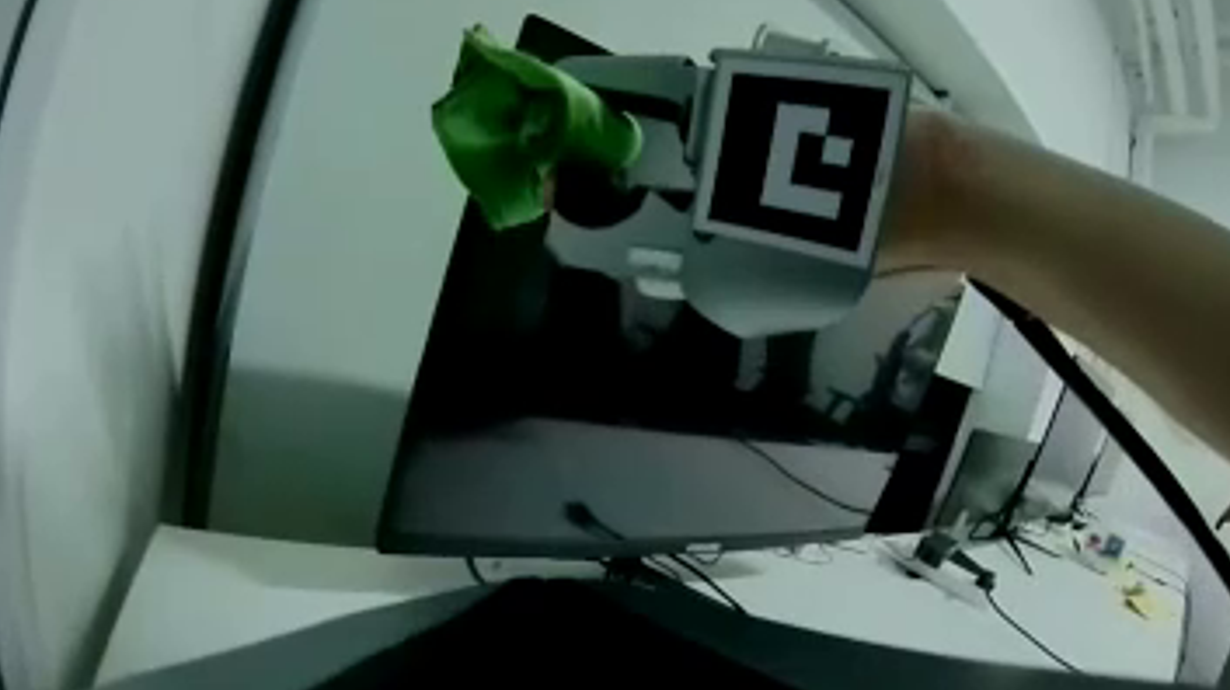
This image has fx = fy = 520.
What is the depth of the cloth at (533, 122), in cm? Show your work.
True span: about 6.6 cm
Edge pixels: (477, 206), (566, 73)
Apparent span = sqrt((566 - 477)^2 + (206 - 73)^2) = 160 px
Depth = focal length * true span / apparent span = 520 * 6.6 / 160 = 21.4 cm
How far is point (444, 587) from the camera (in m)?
0.477
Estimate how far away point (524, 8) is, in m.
0.615
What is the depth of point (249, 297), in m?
0.551
